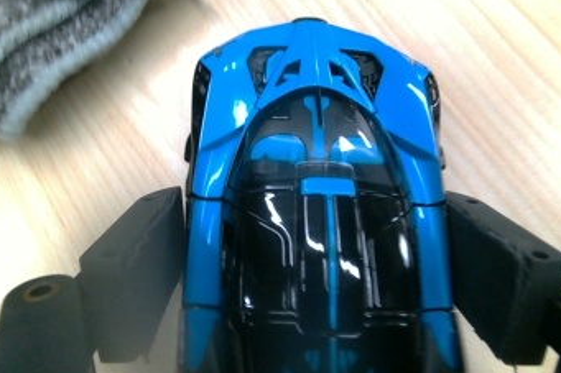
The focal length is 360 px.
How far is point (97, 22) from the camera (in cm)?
11.2
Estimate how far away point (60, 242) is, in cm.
10.5
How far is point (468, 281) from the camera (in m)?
0.08
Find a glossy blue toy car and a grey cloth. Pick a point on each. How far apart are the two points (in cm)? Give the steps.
Glossy blue toy car: pixel (319, 306), depth ≈ 7.2 cm
Grey cloth: pixel (12, 40), depth ≈ 10.4 cm
Offset in the image plane ≈ 10.9 cm
Depth offset = 10.4 − 7.2 = 3.2 cm
Distance = √(offset in the image plane² + depth offset²) = √(10.9² + 3.2²) = 11.4 cm
